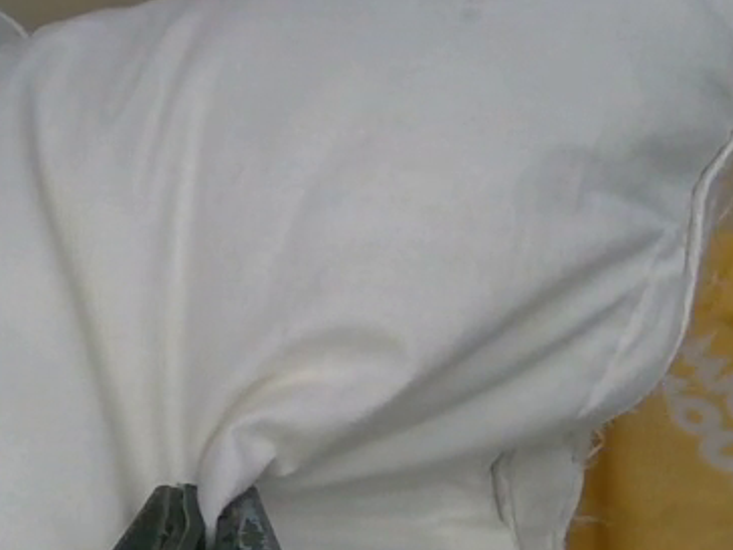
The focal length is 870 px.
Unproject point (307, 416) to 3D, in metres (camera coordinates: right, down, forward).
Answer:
(-0.010, 0.023, 0.139)

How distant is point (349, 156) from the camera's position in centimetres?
16.0

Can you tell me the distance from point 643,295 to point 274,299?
68 millimetres

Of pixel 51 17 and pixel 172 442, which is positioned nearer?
pixel 172 442

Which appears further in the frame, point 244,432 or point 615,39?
point 615,39

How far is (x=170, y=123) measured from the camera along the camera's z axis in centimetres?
17.3

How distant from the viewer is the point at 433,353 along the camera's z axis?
14.6 centimetres

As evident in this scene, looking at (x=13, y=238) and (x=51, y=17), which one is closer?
(x=13, y=238)

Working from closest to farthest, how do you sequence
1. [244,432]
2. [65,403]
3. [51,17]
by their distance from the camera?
[244,432]
[65,403]
[51,17]

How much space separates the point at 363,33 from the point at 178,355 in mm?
72

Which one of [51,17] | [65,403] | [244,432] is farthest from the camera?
[51,17]

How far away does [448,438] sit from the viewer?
0.156 metres

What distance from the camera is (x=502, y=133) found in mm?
159

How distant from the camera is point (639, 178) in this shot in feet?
0.550

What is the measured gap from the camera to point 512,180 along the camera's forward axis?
155 mm

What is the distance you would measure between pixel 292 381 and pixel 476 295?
0.034 meters

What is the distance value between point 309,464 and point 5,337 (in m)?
0.074

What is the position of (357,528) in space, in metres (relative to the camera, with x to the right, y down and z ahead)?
(-0.002, 0.047, 0.158)

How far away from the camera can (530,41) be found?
0.171m

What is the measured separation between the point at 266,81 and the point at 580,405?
0.086 meters

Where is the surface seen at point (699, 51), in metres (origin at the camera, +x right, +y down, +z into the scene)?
(0.062, -0.042, 0.177)

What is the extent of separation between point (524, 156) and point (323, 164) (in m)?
0.035

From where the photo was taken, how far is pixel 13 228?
0.590 ft
